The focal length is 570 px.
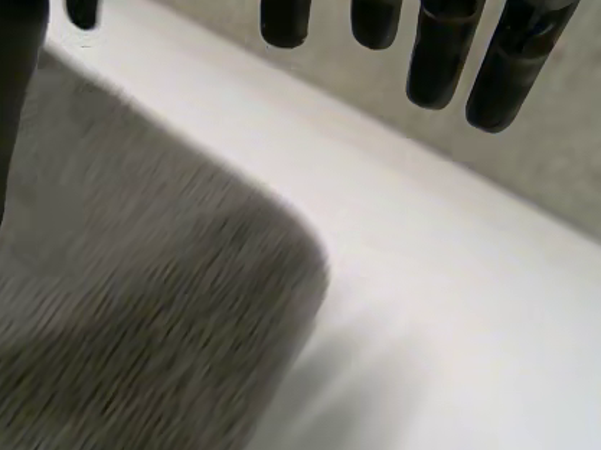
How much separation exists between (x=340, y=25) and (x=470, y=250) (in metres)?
0.399

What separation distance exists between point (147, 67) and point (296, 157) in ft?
0.605

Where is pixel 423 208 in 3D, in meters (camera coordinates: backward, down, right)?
(-0.506, -0.014, 0.106)

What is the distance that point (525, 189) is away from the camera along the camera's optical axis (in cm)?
67.0

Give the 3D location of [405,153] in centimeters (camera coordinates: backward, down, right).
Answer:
(-64.4, -7.9, 11.6)

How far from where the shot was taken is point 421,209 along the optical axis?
50.0 cm

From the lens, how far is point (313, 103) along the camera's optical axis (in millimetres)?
686

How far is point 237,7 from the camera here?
2.656ft

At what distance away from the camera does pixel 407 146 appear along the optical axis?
683 mm

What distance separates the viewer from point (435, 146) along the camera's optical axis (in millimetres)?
710

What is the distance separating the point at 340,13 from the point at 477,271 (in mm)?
435

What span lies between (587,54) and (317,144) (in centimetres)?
30.8

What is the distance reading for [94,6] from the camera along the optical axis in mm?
208

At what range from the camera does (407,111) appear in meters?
0.720

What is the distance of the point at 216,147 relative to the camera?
1.448ft

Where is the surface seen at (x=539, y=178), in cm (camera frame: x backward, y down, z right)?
(-66.0, -5.2, 26.9)
